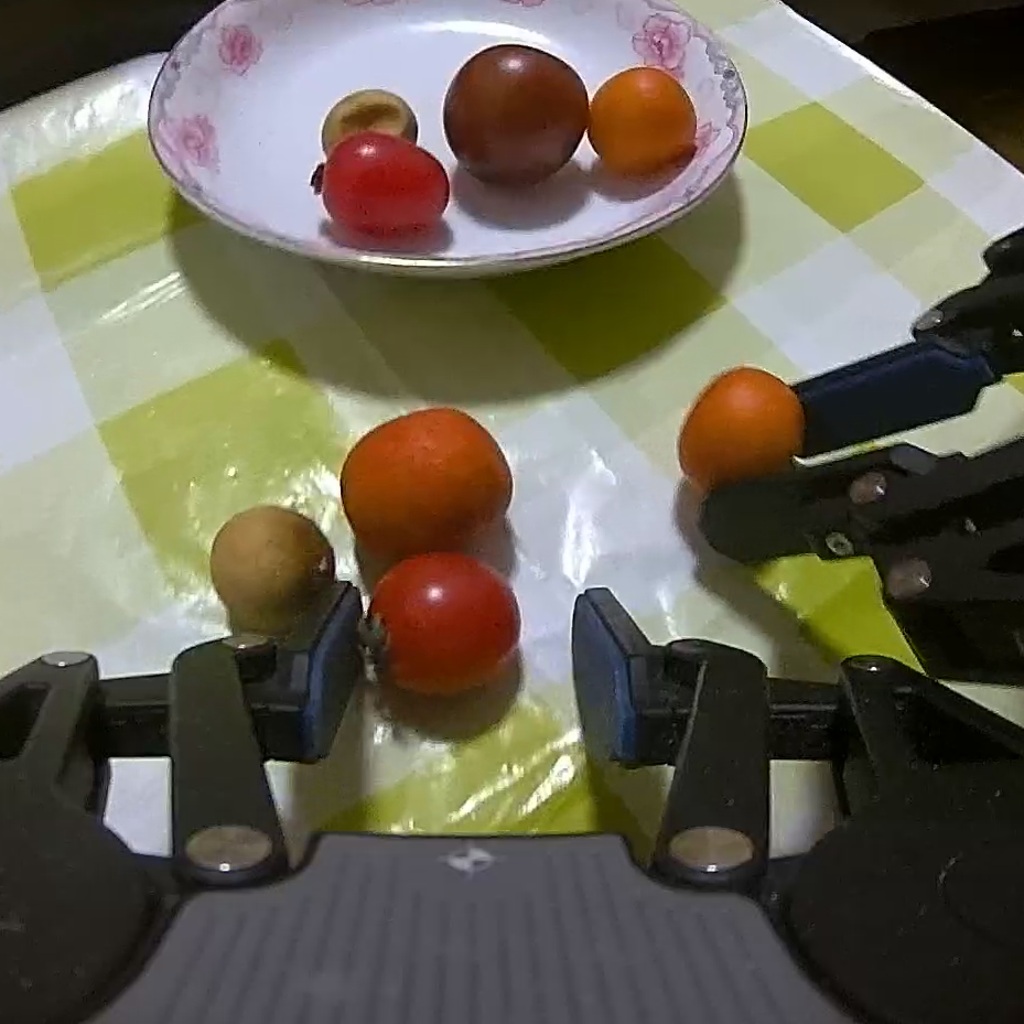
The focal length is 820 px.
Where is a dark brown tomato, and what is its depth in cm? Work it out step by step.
Pixel: (515, 115)
Edge pixels: (451, 82), (576, 151)
Size in pixels = √((576 − 451)² + (151 − 82)²) = 143 px
Actual size ≈ 4.1 cm
Distance = focal length × actual size ÷ size in pixels = 820 × 4.1 ÷ 143 = 23.5 cm
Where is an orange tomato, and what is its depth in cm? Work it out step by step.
Pixel: (427, 482)
Edge pixels: (347, 517), (504, 457)
Size in pixels = √((504 − 347)² + (517 − 457)²) = 168 px
Actual size ≈ 3.4 cm
Distance = focal length × actual size ÷ size in pixels = 820 × 3.4 ÷ 168 = 16.6 cm
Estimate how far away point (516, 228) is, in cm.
23.1
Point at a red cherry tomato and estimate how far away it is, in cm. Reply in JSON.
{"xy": [443, 622], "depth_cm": 13.8}
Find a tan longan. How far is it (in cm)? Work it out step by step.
Pixel: (369, 118)
Edge pixels: (322, 125), (410, 111)
Size in pixels = √((410 − 322)² + (125 − 111)²) = 89 px
Actual size ≈ 2.6 cm
Distance = focal length × actual size ÷ size in pixels = 820 × 2.6 ÷ 89 = 24.0 cm
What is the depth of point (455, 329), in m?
0.217
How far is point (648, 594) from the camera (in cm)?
17.4
